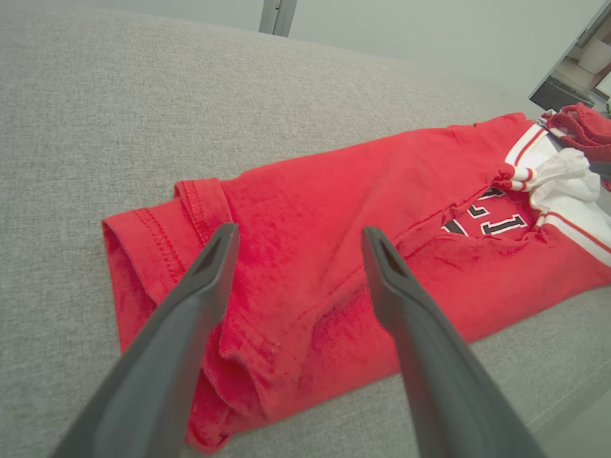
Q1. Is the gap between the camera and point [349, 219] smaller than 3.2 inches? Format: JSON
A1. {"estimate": false}

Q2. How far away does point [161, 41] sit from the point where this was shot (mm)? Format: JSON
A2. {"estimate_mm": 271}

